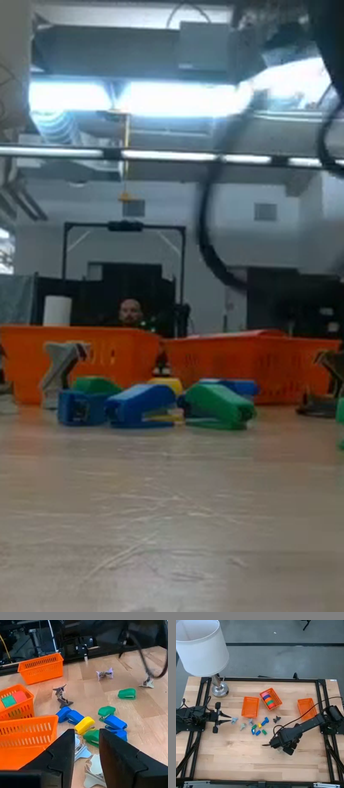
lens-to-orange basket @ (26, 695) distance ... 39 cm.
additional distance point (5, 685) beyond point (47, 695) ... 12 cm.
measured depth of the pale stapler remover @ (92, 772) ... 21 cm.
